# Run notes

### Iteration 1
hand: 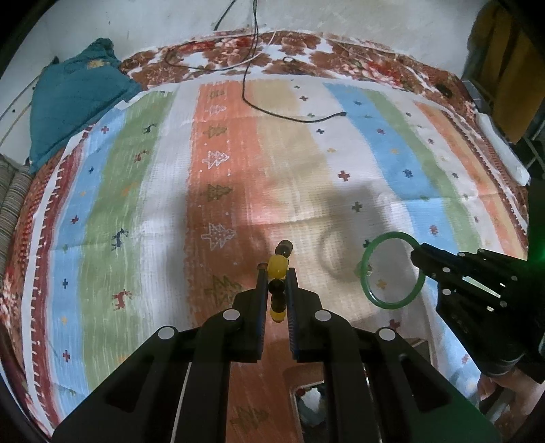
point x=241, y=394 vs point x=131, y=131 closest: Point x=241, y=394.

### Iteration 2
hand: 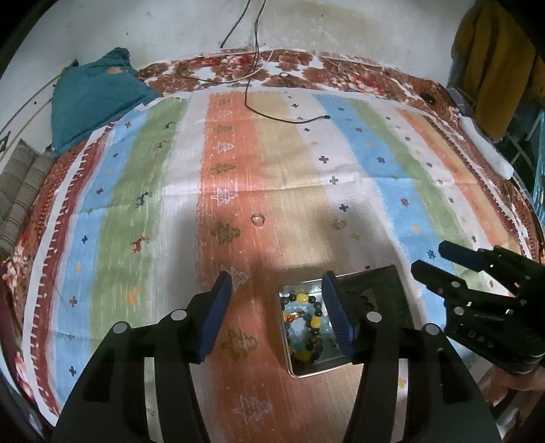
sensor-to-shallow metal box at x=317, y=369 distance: 15.8 centimeters.
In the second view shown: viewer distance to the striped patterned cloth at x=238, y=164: 36.2 centimeters.
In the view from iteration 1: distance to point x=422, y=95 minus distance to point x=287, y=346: 35.7 centimeters.
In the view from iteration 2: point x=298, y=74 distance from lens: 63.2 centimeters.
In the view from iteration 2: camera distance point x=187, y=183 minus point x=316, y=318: 9.9 centimeters.
